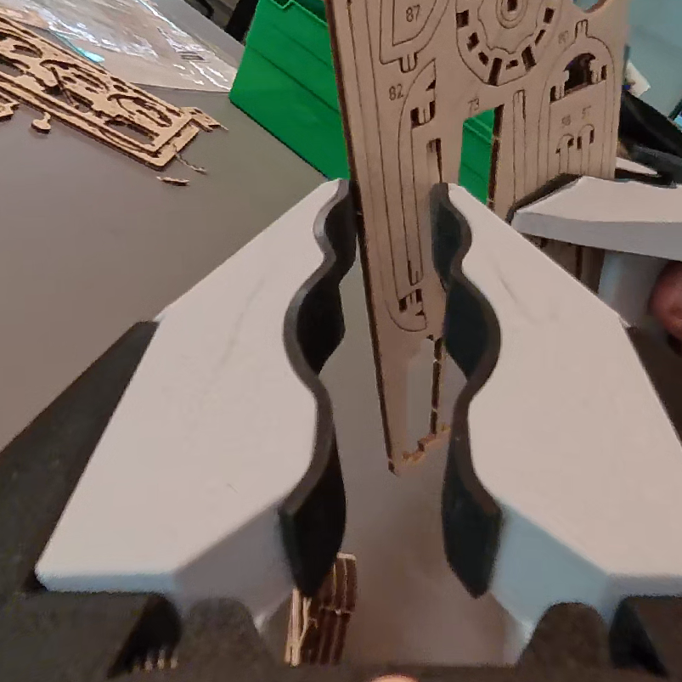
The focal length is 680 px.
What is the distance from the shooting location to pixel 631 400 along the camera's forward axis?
0.266 feet

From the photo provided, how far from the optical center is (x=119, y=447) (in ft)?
0.267

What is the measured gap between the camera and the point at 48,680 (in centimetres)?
6.3

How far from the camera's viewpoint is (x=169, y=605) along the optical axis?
0.223 ft

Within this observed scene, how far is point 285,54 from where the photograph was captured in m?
0.520

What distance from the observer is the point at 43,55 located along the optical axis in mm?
440
